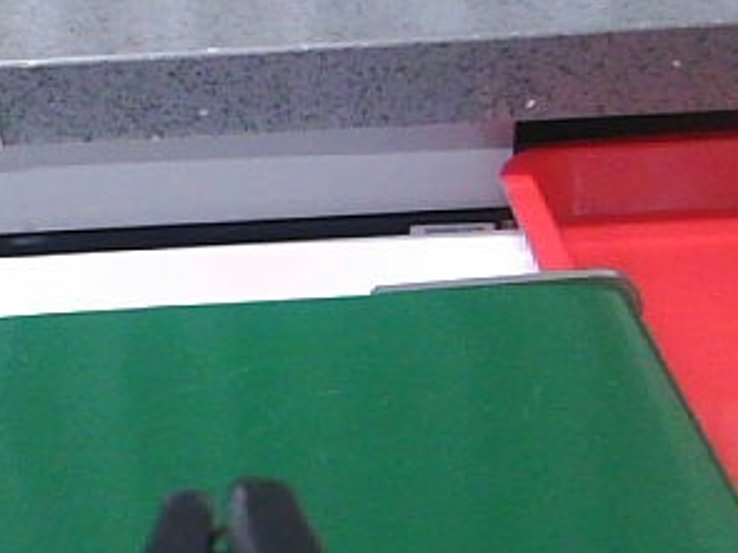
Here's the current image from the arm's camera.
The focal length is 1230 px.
depth check: pixel (x=604, y=366) vs pixel (x=151, y=226), which is farther
Answer:
pixel (x=151, y=226)
Tell me the distance from the viewpoint to pixel (x=186, y=263). Give it in centimetres. Digits only.
Answer:
54.5
Need the camera-distance difference: pixel (x=58, y=151) minus pixel (x=196, y=429). Give it in centimetres. Digits only.
Answer:
22.1
depth of pixel (x=619, y=509)
Give it in centimetres. Digits only.
Answer:
29.2
What is the distance between the camera and pixel (x=33, y=113), in centimetres? Digits only.
Answer:
51.3
Based on this photo, what's the distance between pixel (x=619, y=509) and pixel (x=33, y=113), in centimetres? Digits only.
Answer:
32.2
